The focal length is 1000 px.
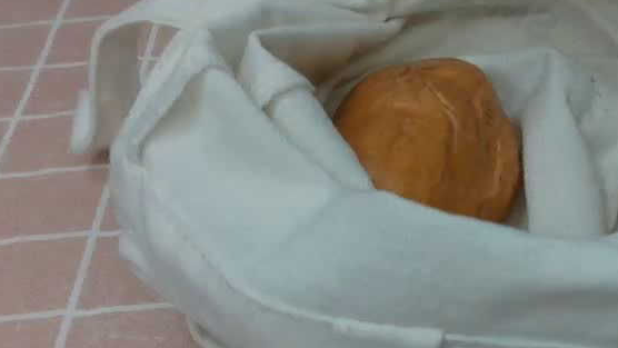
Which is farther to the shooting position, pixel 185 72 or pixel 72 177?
pixel 72 177

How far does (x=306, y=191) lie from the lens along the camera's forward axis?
248 millimetres

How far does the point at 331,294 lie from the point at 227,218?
0.04m

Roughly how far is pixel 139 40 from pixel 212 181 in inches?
4.52

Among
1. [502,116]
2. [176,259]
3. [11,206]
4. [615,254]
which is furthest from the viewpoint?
[11,206]

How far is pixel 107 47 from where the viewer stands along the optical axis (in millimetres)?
346

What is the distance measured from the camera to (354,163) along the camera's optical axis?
25.6 cm

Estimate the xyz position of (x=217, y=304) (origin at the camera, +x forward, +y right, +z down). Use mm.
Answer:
(240, -21, 31)

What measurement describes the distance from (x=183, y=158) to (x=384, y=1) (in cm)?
11.4

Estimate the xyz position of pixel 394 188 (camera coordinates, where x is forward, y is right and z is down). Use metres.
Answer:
(0.284, 0.024, 0.004)

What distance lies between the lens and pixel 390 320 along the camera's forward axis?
0.701ft

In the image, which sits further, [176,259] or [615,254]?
[176,259]

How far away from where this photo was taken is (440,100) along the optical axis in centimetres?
30.3

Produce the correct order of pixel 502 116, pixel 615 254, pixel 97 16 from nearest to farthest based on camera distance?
pixel 615 254, pixel 502 116, pixel 97 16

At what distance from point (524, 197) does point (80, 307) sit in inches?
5.95

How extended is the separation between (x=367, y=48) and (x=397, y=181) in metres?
0.07

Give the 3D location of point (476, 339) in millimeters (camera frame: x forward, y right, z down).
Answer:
(210, 35, 35)

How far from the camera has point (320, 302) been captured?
22.0 cm

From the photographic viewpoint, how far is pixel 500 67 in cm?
34.5

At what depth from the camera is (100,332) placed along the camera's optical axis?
336 millimetres

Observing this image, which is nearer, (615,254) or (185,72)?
(615,254)

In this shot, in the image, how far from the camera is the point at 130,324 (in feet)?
1.11
